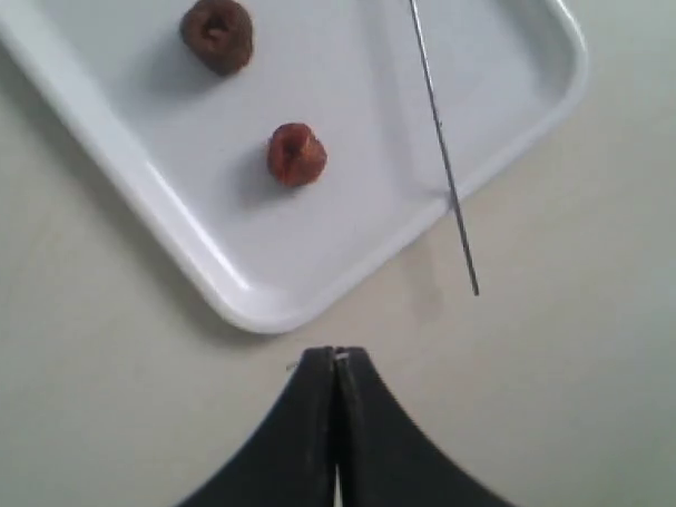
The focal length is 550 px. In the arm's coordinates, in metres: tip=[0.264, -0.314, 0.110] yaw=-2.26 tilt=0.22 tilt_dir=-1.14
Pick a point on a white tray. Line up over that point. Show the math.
White tray: at (176, 134)
Going straight down, the gripper lands at: (305, 271)
Gap right in the picture: about -0.053 m
Gap up in the picture: about 0.059 m
Picture right, in the arm's axes = (cos(yaw), sin(yaw)) = (cos(-2.26), sin(-2.26)) = (-0.636, -0.772)
Picture up, in the arm's axes = (-sin(yaw), cos(yaw)) = (0.772, -0.636)
Move = gap right * picture right + gap up * picture up = -0.053 * (-0.636, -0.772) + 0.059 * (0.772, -0.636) = (0.079, 0.003) m
New position = tip + move = (0.264, -0.314) + (0.079, 0.003) = (0.343, -0.311) m
Length of the move = sqrt(0.079^2 + 0.003^2) = 0.079 m
Lined up to begin with (within 0.02 m)? 0.079 >= 0.02, so no
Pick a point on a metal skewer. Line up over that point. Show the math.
Metal skewer: at (418, 32)
Going straight down, the gripper lands at: (305, 271)
Gap right in the picture: about 0.049 m
Gap up in the picture: about 0.101 m
Picture right, in the arm's axes = (cos(yaw), sin(yaw)) = (cos(-2.26), sin(-2.26)) = (-0.636, -0.772)
Picture up, in the arm's axes = (-sin(yaw), cos(yaw)) = (0.772, -0.636)
Move = gap right * picture right + gap up * picture up = 0.049 * (-0.636, -0.772) + 0.101 * (0.772, -0.636) = (0.047, -0.102) m
New position = tip + move = (0.264, -0.314) + (0.047, -0.102) = (0.311, -0.416) m
Length of the move = sqrt(0.047^2 + (-0.102)^2) = 0.112 m
Lined up to begin with (within 0.02 m)? 0.112 >= 0.02, so no
